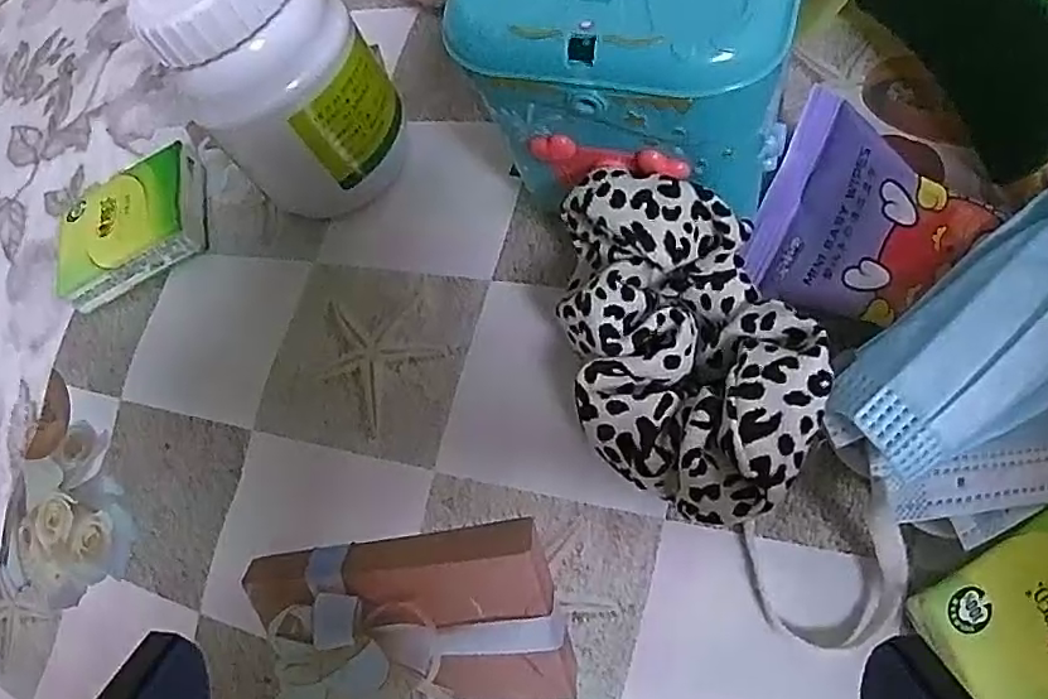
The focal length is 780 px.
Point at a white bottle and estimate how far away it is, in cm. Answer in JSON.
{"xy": [278, 73], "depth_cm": 19.5}
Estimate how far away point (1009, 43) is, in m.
0.16
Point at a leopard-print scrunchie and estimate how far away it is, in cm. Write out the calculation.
Pixel: (705, 386)
Opposite edges: (580, 417), (752, 286)
Apparent span = √((752 - 580)² + (417 - 286)²) = 216 px
Real span ≈ 5.4 cm
Distance from the camera = focal length × real span / apparent span = 780 × 5.4 / 216 = 19.5 cm
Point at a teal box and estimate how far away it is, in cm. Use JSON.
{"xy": [628, 4], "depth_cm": 15.0}
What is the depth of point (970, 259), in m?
0.16
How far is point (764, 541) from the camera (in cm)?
19.2
